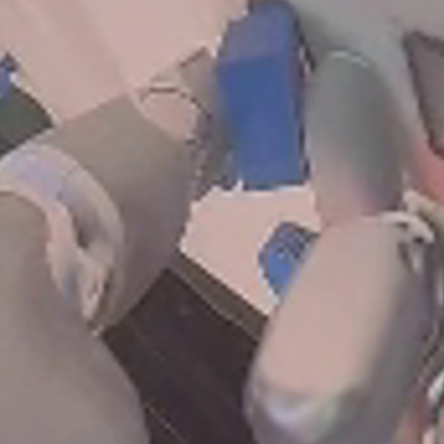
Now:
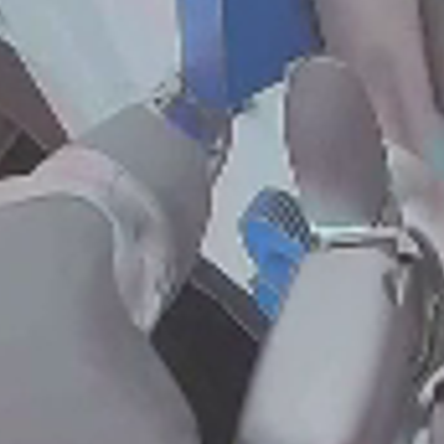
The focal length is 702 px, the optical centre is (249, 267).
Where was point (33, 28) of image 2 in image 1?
[52, 79]
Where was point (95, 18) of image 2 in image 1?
[113, 73]
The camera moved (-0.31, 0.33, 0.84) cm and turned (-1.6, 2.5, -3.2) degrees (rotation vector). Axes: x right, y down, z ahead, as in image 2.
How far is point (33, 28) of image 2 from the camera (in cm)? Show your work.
Same point in image 1: (52, 79)
Lens distortion: too large to triangulate
Depth ≈ 25.6 cm
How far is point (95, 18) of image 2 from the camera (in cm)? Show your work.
Same point in image 1: (113, 73)
Lens distortion: too large to triangulate
Depth ≈ 22.8 cm
